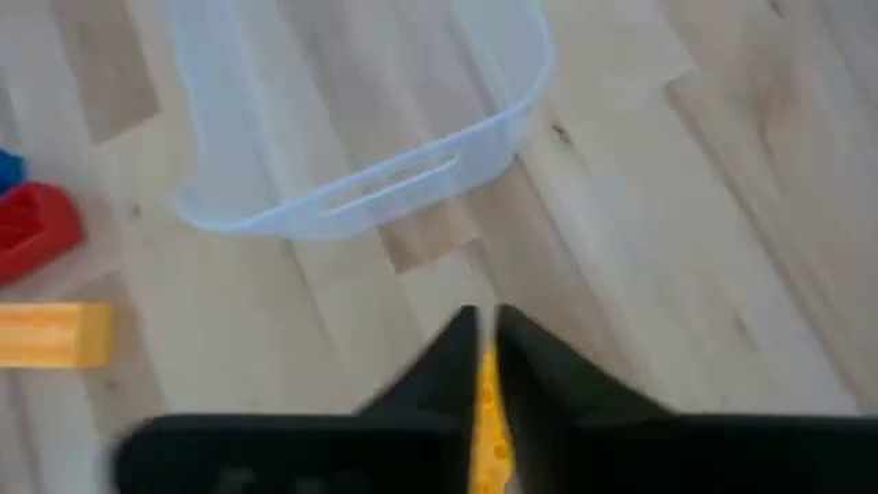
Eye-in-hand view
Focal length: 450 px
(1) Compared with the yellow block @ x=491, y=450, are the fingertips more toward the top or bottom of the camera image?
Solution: Top
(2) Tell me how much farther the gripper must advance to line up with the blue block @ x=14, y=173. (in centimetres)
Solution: 15.4 cm
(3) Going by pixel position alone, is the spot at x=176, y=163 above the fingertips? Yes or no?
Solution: Yes
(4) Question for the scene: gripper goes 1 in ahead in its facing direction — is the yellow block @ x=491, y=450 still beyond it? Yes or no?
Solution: Yes
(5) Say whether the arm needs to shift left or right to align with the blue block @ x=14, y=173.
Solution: Left
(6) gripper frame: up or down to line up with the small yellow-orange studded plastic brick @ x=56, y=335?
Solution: Down
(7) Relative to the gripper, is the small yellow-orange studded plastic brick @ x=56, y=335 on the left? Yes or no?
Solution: Yes
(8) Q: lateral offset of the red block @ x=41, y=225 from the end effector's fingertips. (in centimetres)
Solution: 22.3 cm left
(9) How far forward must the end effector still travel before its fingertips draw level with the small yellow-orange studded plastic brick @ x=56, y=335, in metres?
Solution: 0.092 m
